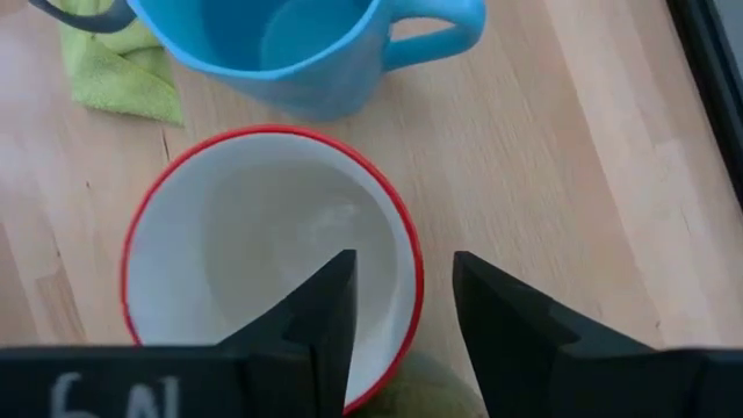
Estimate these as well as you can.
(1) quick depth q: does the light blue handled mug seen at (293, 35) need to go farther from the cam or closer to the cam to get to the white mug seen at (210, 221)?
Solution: closer
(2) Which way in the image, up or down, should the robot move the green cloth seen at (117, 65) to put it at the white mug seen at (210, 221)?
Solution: down
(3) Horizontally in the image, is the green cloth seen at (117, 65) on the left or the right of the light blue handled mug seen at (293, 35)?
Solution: left
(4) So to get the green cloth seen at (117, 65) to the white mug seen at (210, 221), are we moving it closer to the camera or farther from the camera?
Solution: closer
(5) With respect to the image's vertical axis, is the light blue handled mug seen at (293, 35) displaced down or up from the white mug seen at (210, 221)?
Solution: up
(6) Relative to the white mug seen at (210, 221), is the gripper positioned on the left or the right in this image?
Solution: right
